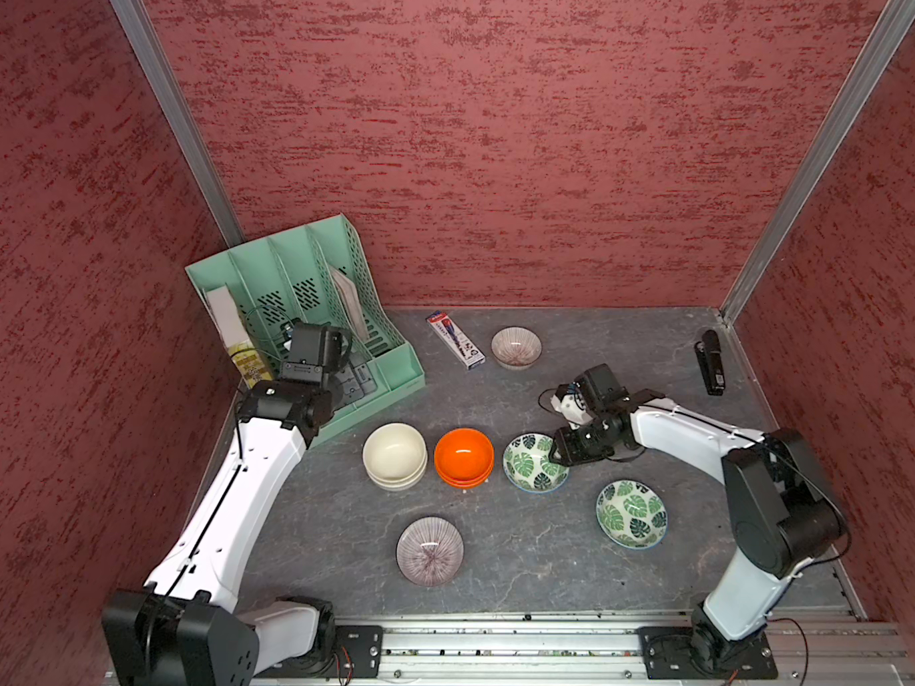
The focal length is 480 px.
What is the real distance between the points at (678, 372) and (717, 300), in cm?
27.3
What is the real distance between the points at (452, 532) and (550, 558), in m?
0.18
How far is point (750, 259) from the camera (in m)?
1.14
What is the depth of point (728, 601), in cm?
61.4
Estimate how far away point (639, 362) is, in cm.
113.3
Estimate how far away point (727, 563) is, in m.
0.85
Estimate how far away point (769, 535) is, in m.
0.48
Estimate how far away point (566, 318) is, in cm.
122.3
